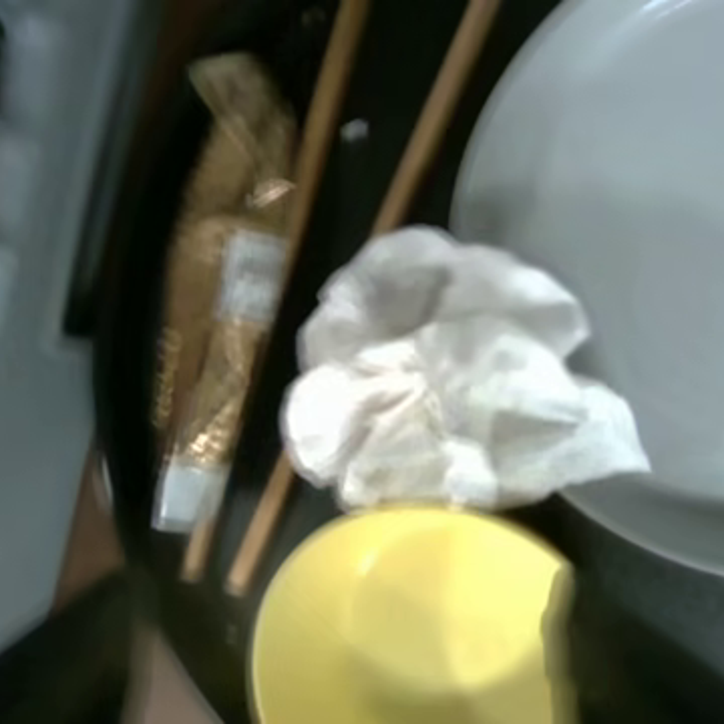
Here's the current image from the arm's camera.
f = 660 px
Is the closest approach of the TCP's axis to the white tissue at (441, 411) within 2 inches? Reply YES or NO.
YES
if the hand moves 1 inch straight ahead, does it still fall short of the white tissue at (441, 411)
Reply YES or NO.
YES
